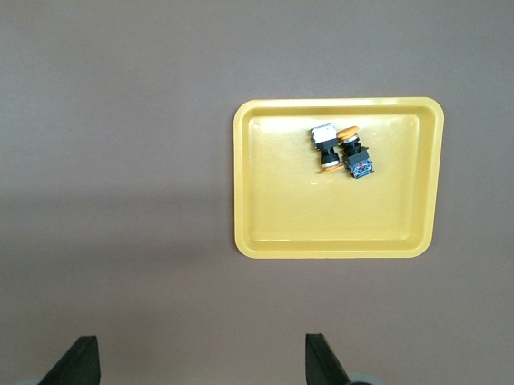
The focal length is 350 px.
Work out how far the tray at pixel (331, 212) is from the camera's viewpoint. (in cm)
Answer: 61.4 centimeters
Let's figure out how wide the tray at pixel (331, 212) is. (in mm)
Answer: 334 millimeters
